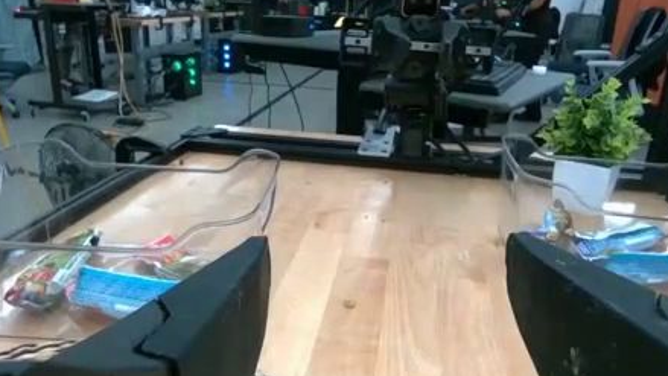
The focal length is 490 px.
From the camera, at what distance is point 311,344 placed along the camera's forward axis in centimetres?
38.2

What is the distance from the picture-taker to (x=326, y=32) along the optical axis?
1371 mm

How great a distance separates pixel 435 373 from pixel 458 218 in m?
0.286

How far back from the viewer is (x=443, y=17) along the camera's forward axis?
1.933 feet

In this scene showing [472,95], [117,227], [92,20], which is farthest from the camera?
[92,20]

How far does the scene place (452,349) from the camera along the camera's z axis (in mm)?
381

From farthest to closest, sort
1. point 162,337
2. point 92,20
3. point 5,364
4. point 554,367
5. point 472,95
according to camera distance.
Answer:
point 92,20, point 472,95, point 554,367, point 162,337, point 5,364

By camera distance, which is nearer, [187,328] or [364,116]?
[187,328]

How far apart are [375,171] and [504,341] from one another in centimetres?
40.7

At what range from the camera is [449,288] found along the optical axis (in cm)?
46.2

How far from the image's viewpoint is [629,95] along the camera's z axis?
623 millimetres

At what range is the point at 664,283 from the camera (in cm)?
46.4

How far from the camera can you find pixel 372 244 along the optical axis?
0.540 meters

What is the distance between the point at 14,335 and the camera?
0.377m

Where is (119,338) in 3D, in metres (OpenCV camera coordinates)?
(-0.027, 0.019, 0.063)

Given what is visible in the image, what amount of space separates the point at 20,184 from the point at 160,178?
232 millimetres

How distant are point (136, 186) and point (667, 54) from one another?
0.749 meters

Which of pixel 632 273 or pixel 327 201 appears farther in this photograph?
pixel 327 201

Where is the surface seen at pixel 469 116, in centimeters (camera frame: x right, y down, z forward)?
(29.1, -15.4, 104.8)

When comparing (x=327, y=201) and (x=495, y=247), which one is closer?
(x=495, y=247)

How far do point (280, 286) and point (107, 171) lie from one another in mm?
392

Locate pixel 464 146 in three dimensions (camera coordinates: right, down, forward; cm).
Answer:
(22.0, -6.9, 82.2)

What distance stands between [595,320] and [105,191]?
63.3 cm
